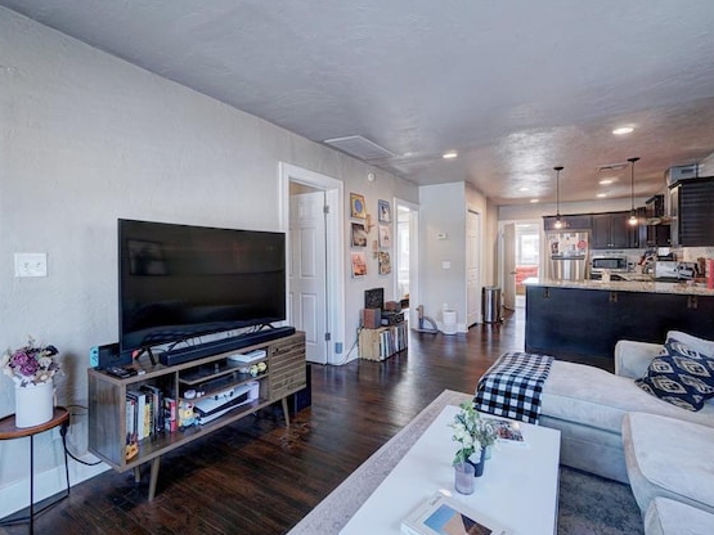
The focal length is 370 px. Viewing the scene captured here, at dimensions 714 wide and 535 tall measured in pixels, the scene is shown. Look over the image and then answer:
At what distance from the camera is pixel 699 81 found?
2691 millimetres

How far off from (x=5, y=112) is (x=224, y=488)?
2269 mm

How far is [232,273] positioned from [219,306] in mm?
254

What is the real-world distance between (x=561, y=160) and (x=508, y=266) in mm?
4730

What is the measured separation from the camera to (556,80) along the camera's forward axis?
263 cm

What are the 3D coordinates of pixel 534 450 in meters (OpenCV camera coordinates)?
(0.84, 0.87, 1.80)

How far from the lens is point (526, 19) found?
1.96 m

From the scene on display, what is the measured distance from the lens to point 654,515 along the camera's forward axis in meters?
1.33

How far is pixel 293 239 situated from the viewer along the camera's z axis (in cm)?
453

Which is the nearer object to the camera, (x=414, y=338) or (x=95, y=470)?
(x=95, y=470)

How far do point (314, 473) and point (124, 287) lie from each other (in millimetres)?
1528

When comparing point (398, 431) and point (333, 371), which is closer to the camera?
point (398, 431)

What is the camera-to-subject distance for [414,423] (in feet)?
9.26

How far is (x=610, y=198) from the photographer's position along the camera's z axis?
8179 millimetres

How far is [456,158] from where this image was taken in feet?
15.5

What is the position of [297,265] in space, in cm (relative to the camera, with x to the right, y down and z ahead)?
(-73, -3, 454)

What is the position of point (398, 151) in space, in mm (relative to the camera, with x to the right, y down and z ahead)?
(473, -1353, 4345)

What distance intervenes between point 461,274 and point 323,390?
358 cm

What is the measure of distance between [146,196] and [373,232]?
3.11 metres

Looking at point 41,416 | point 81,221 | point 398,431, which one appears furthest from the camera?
point 398,431

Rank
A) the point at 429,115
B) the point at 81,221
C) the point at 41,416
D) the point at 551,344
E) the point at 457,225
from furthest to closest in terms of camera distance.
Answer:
the point at 457,225, the point at 551,344, the point at 429,115, the point at 81,221, the point at 41,416

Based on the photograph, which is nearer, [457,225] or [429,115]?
[429,115]

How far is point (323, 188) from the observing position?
4.22m
